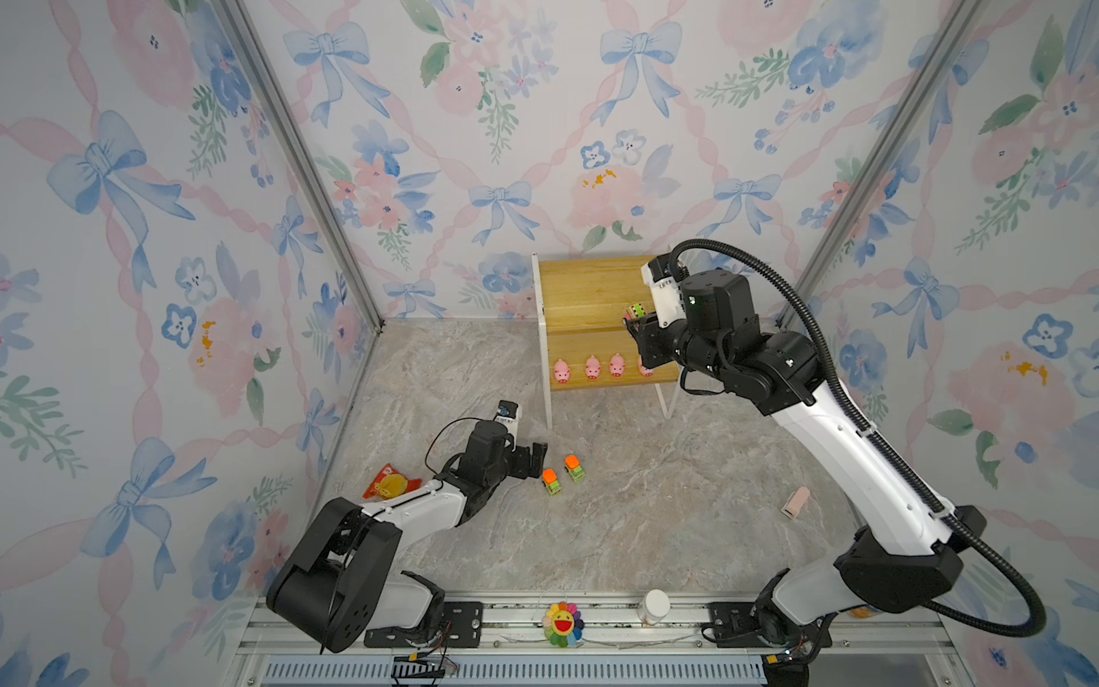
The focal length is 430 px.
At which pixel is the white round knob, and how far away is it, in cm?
(655, 605), 70.8 cm
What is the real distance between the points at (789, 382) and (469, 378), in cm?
81.5
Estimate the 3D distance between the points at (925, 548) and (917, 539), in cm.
1.0
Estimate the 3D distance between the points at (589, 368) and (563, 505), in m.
0.29
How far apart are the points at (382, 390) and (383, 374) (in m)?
0.05
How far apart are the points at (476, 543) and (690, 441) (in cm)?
51.9
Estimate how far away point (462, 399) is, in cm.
106.2
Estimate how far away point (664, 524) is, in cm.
87.0
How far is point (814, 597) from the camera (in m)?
0.57
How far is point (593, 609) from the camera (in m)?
0.79
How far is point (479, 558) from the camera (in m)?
0.83
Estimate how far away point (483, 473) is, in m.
0.70
